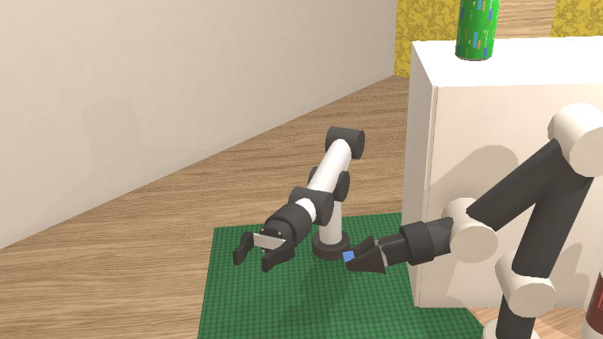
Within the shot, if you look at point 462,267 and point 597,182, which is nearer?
point 597,182

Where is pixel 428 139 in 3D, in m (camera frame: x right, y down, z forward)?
(0.213, -0.051, 0.824)

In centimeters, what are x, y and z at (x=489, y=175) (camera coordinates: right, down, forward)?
(32.5, 1.0, 84.3)

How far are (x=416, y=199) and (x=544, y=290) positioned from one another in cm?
28.8

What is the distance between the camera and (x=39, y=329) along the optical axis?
6.935 feet

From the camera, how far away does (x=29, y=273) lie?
96.11 inches

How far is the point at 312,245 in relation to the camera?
117.6 cm

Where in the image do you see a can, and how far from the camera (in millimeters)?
[477,21], 840 millimeters

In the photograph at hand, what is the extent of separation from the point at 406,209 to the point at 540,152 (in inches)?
17.39

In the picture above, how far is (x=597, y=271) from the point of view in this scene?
92.9 centimetres

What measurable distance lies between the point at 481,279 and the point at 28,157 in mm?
2420

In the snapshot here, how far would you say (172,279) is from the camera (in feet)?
7.669

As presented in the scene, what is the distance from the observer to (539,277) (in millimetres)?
775

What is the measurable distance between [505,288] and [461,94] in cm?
32.8

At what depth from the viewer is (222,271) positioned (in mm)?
1141

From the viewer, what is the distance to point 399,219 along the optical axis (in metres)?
1.281
